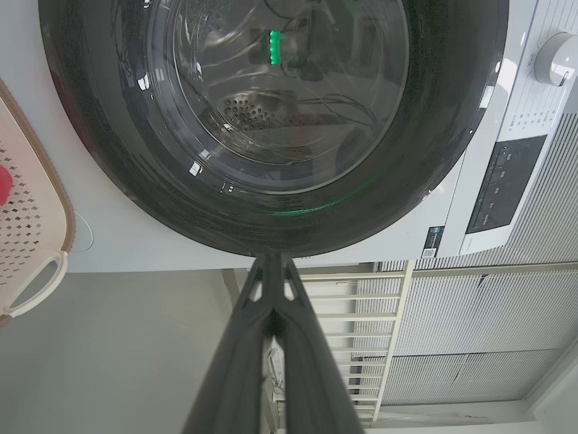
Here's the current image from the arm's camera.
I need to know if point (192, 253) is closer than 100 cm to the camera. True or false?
true
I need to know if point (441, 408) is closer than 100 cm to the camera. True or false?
false
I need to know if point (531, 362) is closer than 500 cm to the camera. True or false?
true
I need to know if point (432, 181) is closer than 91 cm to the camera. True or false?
true
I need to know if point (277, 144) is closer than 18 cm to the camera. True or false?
false
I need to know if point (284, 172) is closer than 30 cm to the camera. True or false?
false
